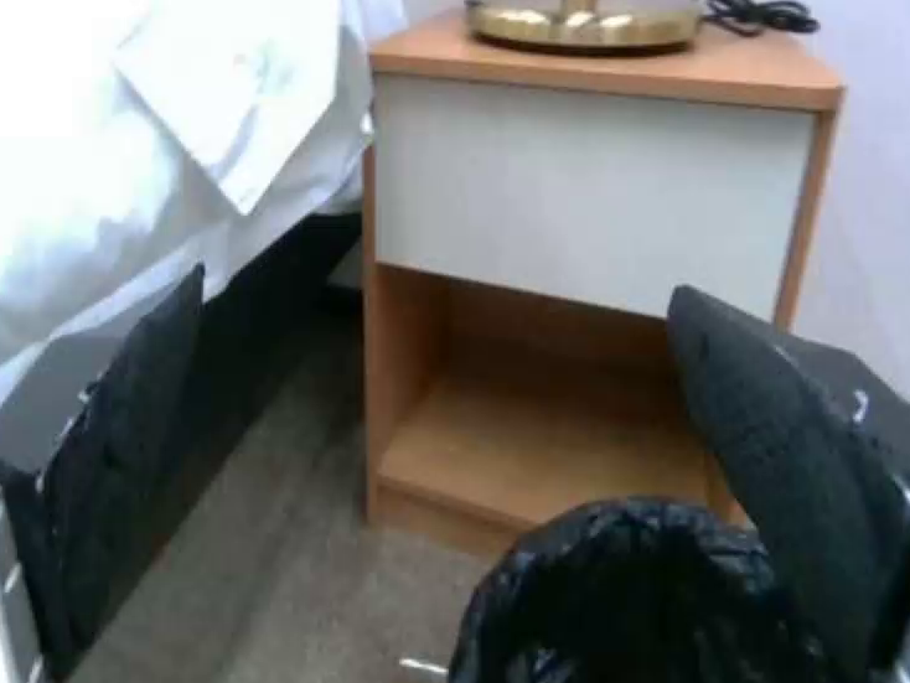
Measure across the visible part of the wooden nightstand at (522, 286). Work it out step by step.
Real size: about 39.2 cm
Edge pixels: (365, 278), (796, 302)
Size in pixels = sqrt((796 - 365)^2 + (302 - 278)^2) = 432 px
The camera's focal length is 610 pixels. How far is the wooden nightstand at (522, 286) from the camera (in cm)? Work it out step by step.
Depth = focal length * real size / size in pixels = 610 * 39.2 / 432 = 55.4 cm
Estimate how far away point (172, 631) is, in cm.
64.7
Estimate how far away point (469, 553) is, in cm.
71.9
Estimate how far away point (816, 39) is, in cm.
74.9
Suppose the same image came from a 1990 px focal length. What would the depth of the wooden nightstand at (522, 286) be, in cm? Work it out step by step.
Depth = focal length * real size / size in pixels = 1990 * 39.2 / 432 = 180.6 cm
